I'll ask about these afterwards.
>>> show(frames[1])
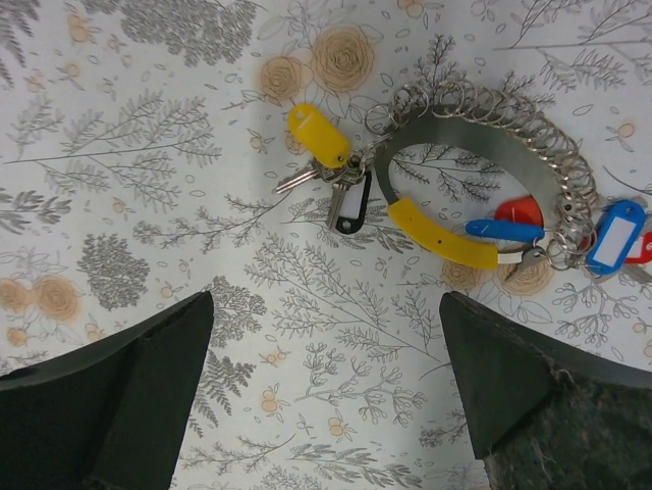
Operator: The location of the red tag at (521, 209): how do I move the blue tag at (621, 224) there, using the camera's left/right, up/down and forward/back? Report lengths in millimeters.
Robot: 60 left, 10 up, 8 forward
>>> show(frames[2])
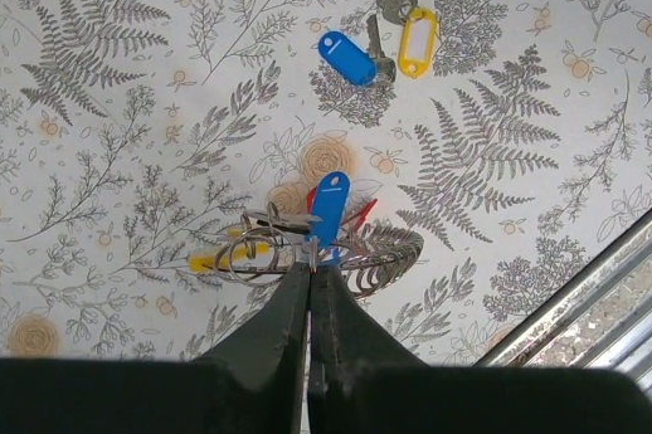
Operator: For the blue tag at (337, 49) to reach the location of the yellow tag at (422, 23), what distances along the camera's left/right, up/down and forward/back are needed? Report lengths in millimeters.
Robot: 61 right, 19 up, 1 back
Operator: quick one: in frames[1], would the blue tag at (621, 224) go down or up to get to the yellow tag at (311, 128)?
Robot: up
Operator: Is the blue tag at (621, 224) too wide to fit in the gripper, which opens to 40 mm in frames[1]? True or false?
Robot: False
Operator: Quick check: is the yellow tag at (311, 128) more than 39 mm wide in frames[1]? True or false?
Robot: False
